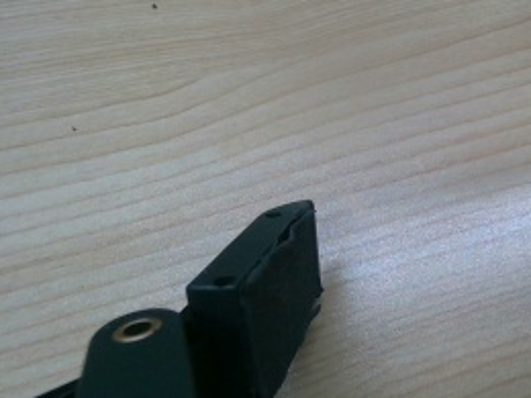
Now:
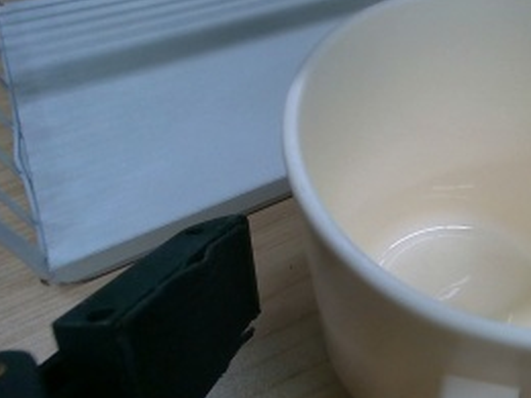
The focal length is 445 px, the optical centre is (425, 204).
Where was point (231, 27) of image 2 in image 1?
out of view
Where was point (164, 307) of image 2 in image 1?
on the gripper
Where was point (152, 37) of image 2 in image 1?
out of view
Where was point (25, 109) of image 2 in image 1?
out of view
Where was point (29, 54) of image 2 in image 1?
out of view
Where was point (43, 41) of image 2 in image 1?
out of view
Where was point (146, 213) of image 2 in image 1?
out of view
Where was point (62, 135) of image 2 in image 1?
out of view
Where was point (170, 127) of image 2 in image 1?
out of view
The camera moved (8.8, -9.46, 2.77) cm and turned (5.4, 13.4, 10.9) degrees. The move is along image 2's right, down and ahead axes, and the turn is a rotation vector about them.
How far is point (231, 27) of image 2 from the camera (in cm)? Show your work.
Same point in image 1: out of view, so can't triangulate
Estimated depth ≈ 20.4 cm
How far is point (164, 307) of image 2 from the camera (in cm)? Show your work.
Same point in image 1: it moves with the camera, so can't triangulate
Estimated depth ≈ 6.6 cm
